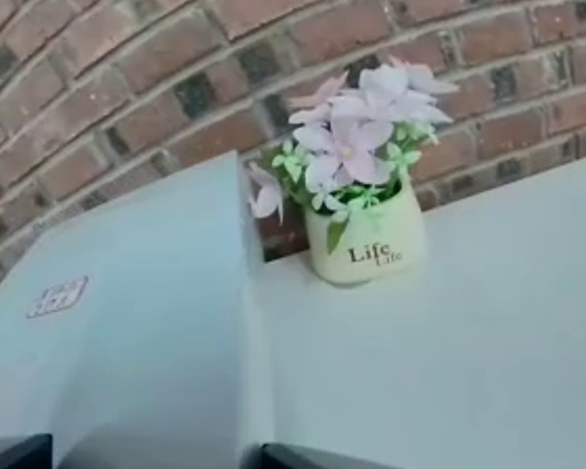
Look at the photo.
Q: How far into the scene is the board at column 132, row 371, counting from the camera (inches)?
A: 3.5 in or so.
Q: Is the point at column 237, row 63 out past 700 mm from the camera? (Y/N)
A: N
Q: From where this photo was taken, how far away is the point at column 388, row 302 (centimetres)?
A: 31.9 cm, roughly.
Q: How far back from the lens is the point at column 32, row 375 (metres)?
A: Maybe 0.084 m.
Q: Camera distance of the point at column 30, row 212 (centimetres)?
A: Estimated at 35.7 cm.
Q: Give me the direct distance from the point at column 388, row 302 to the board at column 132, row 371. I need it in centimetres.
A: About 27.3 cm.
